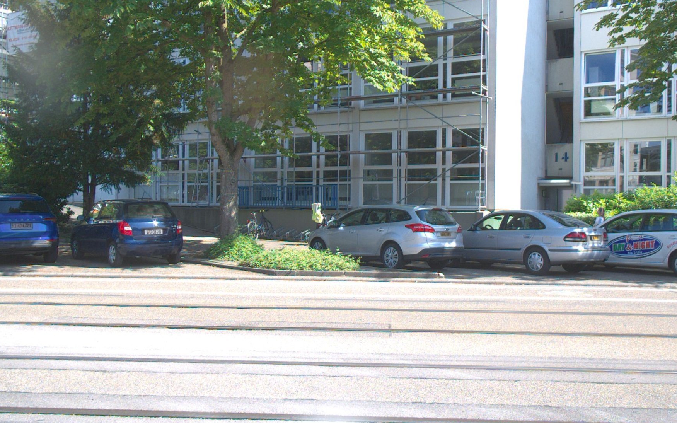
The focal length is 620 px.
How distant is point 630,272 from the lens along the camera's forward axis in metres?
14.5

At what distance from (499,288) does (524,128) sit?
15.6 m

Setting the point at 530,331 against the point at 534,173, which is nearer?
the point at 530,331

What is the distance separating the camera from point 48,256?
1546cm

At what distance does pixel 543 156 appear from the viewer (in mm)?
28379

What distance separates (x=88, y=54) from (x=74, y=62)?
68.7 inches

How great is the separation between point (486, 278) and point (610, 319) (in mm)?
4947

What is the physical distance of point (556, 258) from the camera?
13.6 metres

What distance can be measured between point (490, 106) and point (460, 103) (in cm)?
113

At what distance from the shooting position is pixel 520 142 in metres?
24.9

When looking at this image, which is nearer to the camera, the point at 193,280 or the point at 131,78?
the point at 193,280

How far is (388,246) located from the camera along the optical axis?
1436 cm

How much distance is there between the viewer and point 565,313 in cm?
831

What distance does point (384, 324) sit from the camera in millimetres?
7479

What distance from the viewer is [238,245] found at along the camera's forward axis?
15733mm

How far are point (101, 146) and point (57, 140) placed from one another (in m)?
1.27

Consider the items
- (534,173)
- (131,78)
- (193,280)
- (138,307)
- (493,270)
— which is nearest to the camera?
(138,307)

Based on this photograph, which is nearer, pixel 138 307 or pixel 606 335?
pixel 606 335

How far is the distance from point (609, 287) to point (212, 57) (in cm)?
1008

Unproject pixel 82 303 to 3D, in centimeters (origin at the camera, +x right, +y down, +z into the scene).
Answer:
(-371, 127, 918)

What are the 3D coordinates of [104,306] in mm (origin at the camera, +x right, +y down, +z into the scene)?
(-3338, 1287, 9041)

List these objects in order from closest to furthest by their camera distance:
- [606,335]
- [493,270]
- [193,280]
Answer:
[606,335] < [193,280] < [493,270]

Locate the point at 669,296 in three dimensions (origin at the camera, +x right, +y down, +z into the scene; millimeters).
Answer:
(5441, 1339, 10127)
